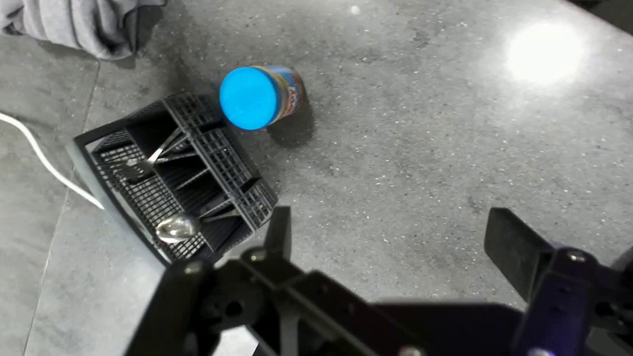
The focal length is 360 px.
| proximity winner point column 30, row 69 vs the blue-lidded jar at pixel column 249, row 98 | blue-lidded jar at pixel column 249, row 98 |
